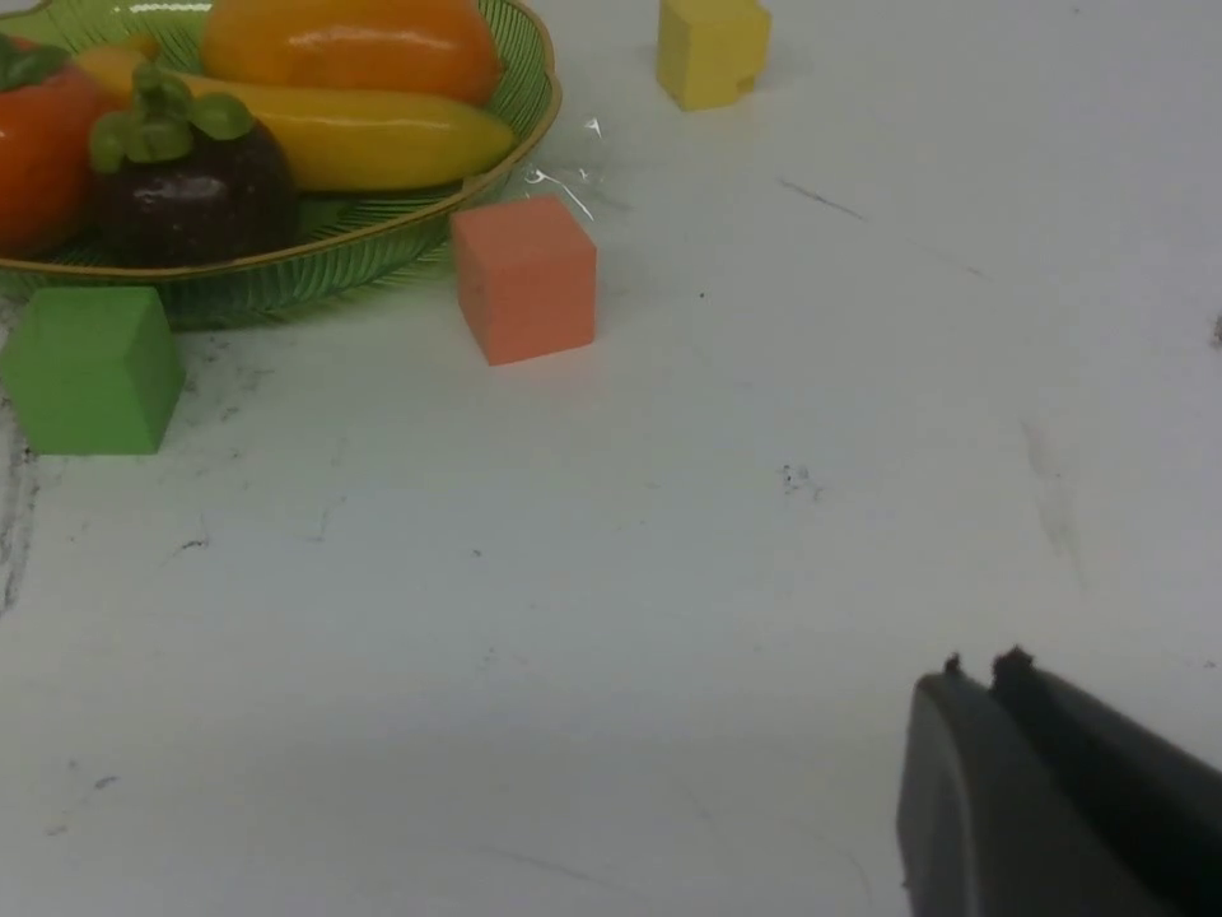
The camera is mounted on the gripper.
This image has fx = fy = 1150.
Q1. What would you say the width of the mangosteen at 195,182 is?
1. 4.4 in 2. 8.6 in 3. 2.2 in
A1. 3. 2.2 in

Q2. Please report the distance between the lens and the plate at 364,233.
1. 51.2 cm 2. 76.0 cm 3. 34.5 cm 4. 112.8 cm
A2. 3. 34.5 cm

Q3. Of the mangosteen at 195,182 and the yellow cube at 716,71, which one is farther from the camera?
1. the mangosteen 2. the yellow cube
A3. 2. the yellow cube

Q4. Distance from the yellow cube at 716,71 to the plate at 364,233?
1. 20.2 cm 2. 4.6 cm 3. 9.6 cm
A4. 1. 20.2 cm

